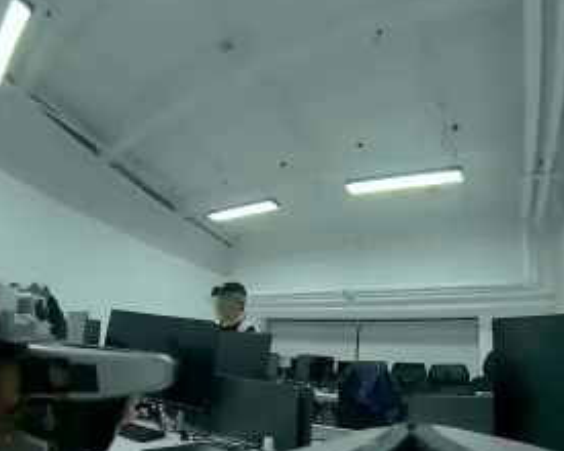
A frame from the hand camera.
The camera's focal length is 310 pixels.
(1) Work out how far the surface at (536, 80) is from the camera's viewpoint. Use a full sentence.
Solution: The surface at (536, 80) is at a depth of 1.41 m.
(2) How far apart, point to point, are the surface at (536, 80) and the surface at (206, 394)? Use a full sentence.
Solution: The distance from the surface at (536, 80) to the surface at (206, 394) is 2.42 m.
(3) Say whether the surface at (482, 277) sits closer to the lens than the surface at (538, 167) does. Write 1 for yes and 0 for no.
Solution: 0
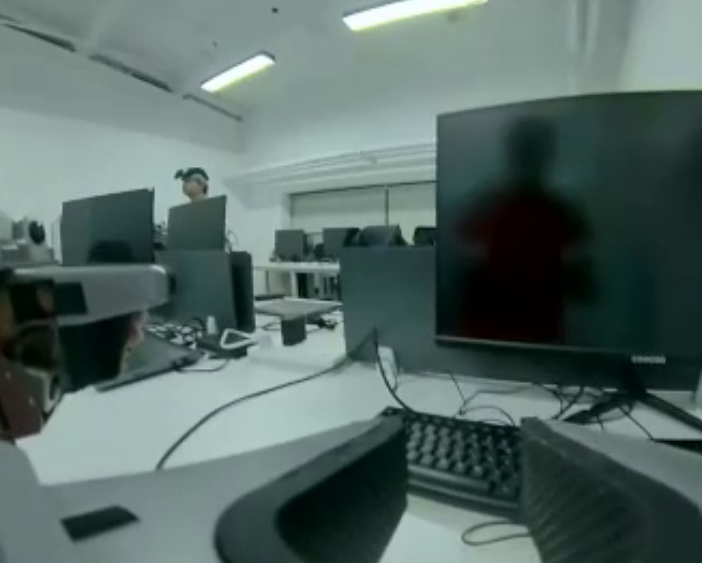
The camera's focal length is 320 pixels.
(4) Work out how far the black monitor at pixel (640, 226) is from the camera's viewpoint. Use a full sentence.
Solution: The black monitor at pixel (640, 226) is at a depth of 0.28 m.
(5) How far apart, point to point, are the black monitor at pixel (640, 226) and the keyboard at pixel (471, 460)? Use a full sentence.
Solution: The distance from the black monitor at pixel (640, 226) to the keyboard at pixel (471, 460) is 0.35 m.
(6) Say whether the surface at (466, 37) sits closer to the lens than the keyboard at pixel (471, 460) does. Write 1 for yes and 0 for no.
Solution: 0
